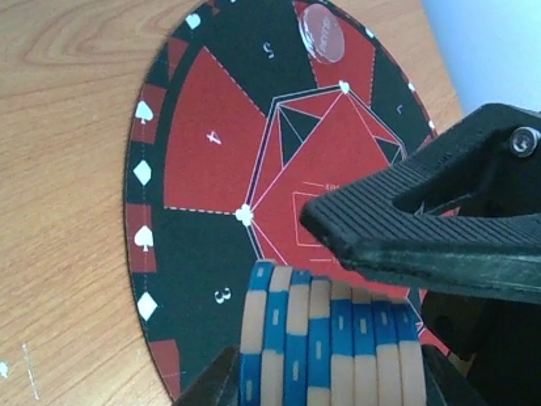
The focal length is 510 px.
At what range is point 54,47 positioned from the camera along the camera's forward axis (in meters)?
0.313

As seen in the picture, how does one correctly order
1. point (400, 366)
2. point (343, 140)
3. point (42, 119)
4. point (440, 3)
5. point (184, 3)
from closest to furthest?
point (400, 366), point (42, 119), point (184, 3), point (343, 140), point (440, 3)

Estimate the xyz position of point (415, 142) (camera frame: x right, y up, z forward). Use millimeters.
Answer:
(179, 75, 616)

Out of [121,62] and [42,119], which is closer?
[42,119]

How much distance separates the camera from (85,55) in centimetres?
32.6

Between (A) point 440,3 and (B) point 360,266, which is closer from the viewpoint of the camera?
(B) point 360,266

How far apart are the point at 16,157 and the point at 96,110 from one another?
0.058 metres

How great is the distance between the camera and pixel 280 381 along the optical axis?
0.078 metres

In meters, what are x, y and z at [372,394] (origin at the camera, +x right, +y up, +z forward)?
(0.015, -0.028, 0.074)

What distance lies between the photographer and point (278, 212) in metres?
0.418

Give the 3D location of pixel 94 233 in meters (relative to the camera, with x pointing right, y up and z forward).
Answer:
(-0.101, -0.018, 0.308)

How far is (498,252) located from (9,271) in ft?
0.850

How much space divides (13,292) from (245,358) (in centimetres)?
23.5

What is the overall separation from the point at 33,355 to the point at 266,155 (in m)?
0.221

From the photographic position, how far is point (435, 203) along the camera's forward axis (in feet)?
0.338

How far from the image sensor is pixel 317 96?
1.594 ft

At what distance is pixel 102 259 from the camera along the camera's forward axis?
30.9 cm

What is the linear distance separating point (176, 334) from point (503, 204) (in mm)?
255

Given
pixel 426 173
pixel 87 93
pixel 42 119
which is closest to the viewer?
pixel 426 173

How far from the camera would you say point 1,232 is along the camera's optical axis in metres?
0.274

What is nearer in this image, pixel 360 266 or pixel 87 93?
pixel 360 266

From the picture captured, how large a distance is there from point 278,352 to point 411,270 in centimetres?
2.3

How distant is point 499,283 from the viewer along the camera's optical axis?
78mm
